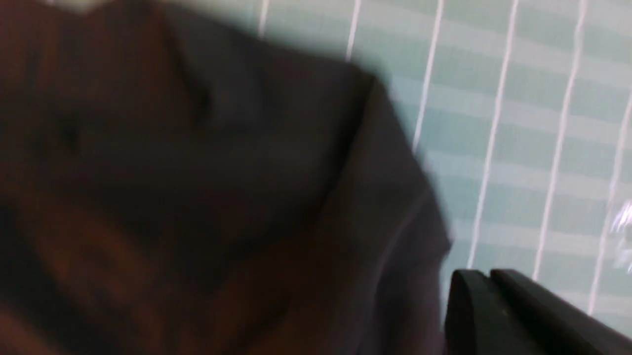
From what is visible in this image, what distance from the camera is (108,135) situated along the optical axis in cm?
20.4

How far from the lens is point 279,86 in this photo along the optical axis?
0.769 ft

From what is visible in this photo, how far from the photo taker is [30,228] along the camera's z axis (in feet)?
0.67

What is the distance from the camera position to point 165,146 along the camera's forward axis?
210mm

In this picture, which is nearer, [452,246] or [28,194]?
[28,194]

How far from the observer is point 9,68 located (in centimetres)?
19.5

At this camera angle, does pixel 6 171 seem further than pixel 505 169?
No

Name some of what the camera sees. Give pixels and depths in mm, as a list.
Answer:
- shirt [197,187]: 216 mm

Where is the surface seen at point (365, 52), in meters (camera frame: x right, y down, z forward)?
(0.022, -0.071, 0.238)

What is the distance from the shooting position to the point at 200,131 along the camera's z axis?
217 millimetres

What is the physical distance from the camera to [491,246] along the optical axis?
10.38 inches

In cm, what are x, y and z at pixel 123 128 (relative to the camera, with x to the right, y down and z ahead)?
(-9.6, -2.7, 21.3)

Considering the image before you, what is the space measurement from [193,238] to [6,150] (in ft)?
0.29

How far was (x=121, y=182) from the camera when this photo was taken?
20.4 cm

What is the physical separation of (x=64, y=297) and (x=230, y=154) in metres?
0.10

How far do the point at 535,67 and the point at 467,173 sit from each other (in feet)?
0.25

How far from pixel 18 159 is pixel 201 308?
0.11m
